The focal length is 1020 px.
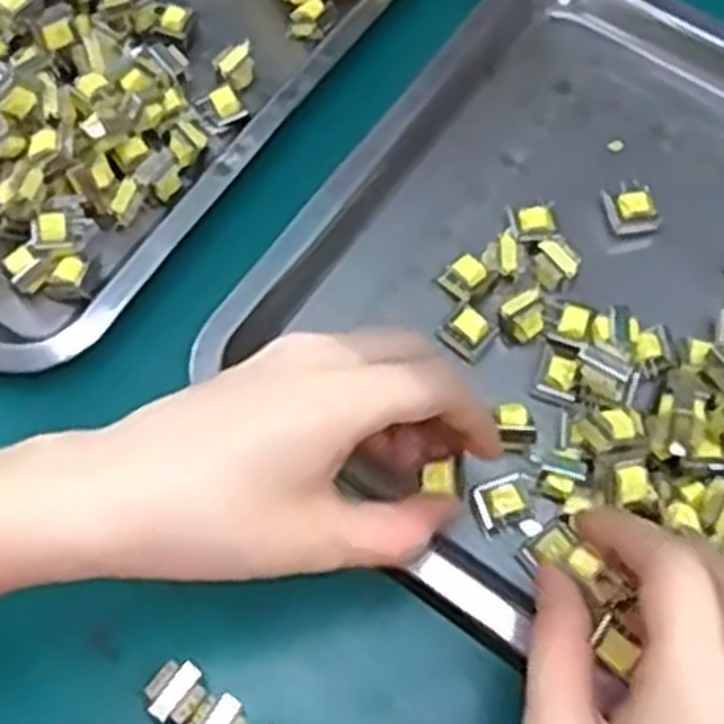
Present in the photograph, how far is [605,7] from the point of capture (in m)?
0.480

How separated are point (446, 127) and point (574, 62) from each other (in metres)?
0.074

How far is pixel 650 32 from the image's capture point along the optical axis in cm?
48.1

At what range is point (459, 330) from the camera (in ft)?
1.343

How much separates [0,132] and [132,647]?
0.215 meters

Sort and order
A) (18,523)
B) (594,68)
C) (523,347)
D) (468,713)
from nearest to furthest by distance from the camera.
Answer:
(18,523) < (468,713) < (523,347) < (594,68)

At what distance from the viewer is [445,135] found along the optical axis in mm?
458

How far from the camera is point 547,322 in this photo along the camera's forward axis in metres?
0.417

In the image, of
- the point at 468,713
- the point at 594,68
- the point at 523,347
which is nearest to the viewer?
the point at 468,713

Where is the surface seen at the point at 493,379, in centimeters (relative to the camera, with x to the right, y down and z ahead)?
(5.3, 0.6, 41.8)

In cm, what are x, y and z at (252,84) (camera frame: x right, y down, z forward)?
(-5.2, -13.2, 46.9)

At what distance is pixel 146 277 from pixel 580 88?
0.223 meters

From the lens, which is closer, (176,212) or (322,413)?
(322,413)

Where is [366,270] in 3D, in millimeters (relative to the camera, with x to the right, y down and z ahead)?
(2, -40, 433)

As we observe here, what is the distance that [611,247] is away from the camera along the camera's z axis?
1.472ft

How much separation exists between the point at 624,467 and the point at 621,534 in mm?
63

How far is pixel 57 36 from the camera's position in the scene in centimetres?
43.1

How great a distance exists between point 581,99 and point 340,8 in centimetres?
12.3

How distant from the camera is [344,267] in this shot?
0.431m

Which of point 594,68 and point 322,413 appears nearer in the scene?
point 322,413

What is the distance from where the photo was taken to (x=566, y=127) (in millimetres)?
468

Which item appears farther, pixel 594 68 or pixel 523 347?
pixel 594 68

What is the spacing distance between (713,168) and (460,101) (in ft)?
0.388
